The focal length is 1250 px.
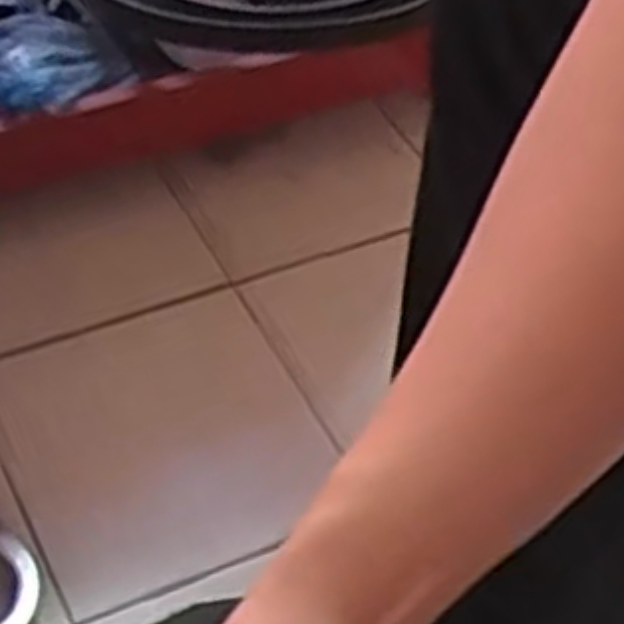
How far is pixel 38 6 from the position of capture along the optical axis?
0.870 meters

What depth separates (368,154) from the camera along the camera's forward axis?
0.933 metres

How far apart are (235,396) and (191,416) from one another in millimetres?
33

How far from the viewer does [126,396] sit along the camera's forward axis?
2.593 feet

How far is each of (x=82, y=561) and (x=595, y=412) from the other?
44.3 cm

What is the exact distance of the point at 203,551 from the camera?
2.375 feet

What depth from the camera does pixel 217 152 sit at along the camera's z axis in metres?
0.883

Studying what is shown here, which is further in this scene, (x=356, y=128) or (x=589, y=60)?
(x=356, y=128)

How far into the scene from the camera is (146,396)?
794 millimetres

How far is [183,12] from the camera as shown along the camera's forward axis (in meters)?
0.799

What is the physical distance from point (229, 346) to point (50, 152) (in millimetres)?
174

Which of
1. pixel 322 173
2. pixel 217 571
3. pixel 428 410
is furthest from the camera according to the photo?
pixel 322 173

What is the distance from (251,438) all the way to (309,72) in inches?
9.99

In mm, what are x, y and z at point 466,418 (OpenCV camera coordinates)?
(39, 27, 324)

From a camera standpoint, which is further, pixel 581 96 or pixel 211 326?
pixel 211 326

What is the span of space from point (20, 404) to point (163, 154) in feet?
0.679

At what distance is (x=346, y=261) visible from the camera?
88.9 cm

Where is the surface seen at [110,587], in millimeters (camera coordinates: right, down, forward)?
(-114, 156, 699)

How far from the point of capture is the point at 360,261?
0.888 meters

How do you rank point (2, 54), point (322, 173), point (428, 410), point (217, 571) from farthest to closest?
point (322, 173) → point (2, 54) → point (217, 571) → point (428, 410)

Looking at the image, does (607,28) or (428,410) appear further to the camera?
(428,410)

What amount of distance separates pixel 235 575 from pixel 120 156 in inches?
11.63

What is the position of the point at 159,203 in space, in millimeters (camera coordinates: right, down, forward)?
(-106, -76, 865)
